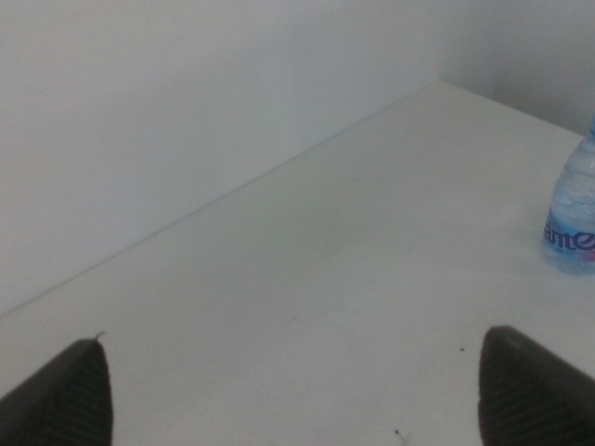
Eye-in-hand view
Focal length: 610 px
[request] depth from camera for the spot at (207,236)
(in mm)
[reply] 724
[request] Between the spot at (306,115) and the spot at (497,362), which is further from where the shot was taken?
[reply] spot at (306,115)
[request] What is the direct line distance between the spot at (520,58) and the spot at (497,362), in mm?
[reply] 947
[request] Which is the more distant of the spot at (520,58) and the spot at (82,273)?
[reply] spot at (520,58)
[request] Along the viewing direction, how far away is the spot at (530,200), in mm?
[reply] 694
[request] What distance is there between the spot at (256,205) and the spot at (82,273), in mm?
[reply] 222
